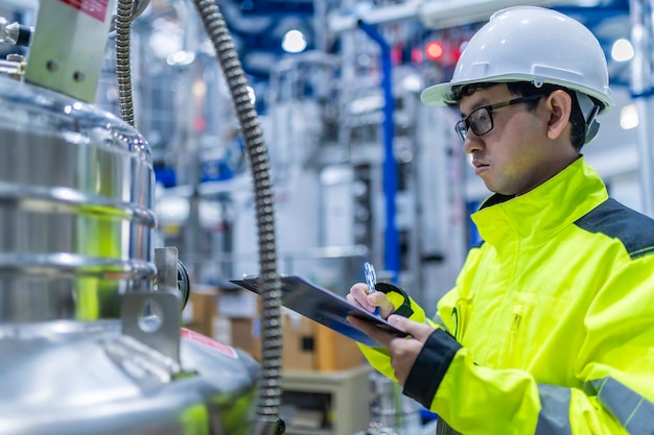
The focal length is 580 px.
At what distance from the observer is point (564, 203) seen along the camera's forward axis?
98cm

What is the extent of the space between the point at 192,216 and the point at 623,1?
2530 millimetres

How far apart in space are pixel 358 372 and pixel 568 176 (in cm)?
171

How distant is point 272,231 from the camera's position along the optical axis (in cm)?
47

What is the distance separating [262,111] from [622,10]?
5.53 metres

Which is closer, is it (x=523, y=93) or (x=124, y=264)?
(x=124, y=264)

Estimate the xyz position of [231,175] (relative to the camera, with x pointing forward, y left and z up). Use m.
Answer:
(5.18, 0.85, 0.37)

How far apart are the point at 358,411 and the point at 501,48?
1.84m

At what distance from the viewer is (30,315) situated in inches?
16.9

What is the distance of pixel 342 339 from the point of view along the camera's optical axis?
2.51 metres

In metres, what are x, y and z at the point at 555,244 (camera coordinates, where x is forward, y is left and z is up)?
(0.95, -0.37, -0.04)

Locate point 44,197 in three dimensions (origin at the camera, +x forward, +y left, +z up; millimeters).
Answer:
(438, 213, 15)

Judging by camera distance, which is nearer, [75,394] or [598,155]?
[75,394]

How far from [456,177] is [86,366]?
12.7 ft

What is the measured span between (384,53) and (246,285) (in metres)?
2.03

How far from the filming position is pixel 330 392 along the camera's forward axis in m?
2.45

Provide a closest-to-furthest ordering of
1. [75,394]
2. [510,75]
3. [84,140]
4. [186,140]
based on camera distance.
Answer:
1. [75,394]
2. [84,140]
3. [510,75]
4. [186,140]

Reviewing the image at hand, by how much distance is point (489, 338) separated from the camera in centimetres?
96

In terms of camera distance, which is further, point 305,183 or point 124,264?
point 305,183

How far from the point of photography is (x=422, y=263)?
387 cm

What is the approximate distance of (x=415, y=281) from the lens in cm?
358

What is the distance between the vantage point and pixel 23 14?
179 cm

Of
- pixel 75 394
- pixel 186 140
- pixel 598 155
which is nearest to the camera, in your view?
pixel 75 394
